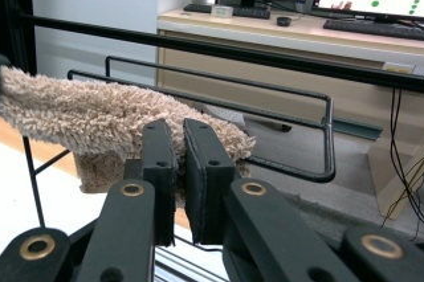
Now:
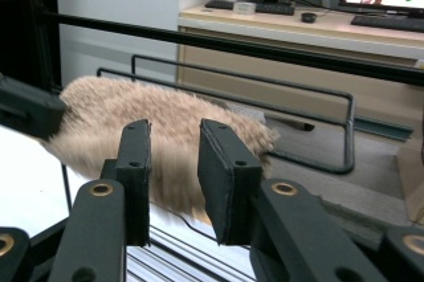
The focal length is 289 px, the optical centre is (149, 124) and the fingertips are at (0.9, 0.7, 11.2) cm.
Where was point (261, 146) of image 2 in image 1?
[238, 151]
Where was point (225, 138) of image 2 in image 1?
[204, 137]
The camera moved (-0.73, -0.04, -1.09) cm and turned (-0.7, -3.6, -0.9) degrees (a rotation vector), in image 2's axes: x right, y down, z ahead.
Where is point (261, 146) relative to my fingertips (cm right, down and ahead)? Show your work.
Match in image 1: (238, 151)
Lens distortion: small
Without the rotation = (238, 151) rotated by (0.7, 3.6, 0.9) degrees = (258, 150)
Disparity in y = 150 − 146 = 4 px, too small to triangulate
Estimated depth ≈ 11.9 cm
Right of the camera = (x − centre x) × depth / focal length = (261 − 149) × 11.9 / 289 = 4.6 cm
Down from the camera = (y − centre y) × depth / focal length = (146 − 124) × 11.9 / 289 = 0.9 cm
From the fingertips = (right, down, depth) − fingertips = (4.6, 0.9, 11.9) − (0.9, 0.7, 11.2) = (3.7, 0.2, 0.7) cm
Between the fingers? maybe
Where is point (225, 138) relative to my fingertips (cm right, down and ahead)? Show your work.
Match in image 1: (204, 137)
Lens distortion: small
Without the rotation = (204, 137) rotated by (0.7, 3.6, 0.9) degrees = (223, 135)
Disparity in y = 135 − 138 = -3 px, too small to triangulate
Estimated depth ≈ 8.8 cm
Right of the camera = (x − centre x) × depth / focal length = (225 − 149) × 8.8 / 289 = 2.3 cm
Down from the camera = (y − centre y) × depth / focal length = (138 − 124) × 8.8 / 289 = 0.4 cm
From the fingertips = (right, down, depth) − fingertips = (2.3, 0.4, 8.8) − (0.9, 0.7, 11.2) = (1.4, -0.3, -2.4) cm
Between the fingers? yes
